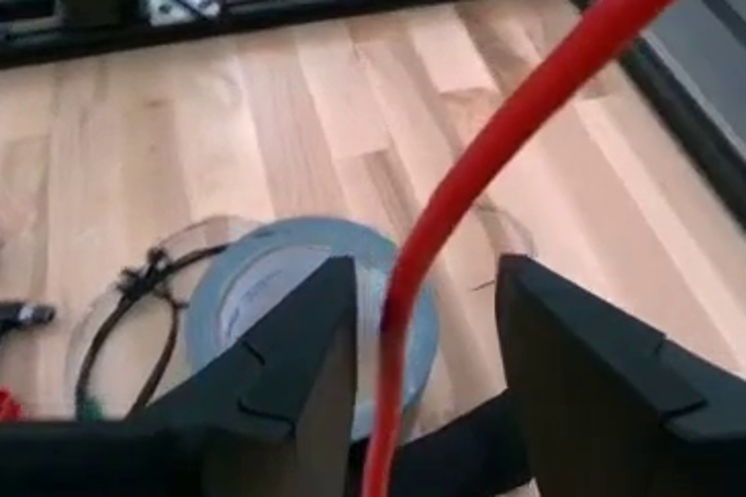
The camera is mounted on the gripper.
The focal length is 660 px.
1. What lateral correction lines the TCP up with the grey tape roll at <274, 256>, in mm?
My estimate is 51 mm to the left.
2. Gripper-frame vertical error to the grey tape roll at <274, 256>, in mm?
Shift 85 mm down.
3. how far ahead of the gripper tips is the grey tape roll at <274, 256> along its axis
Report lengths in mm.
Close to 176 mm.
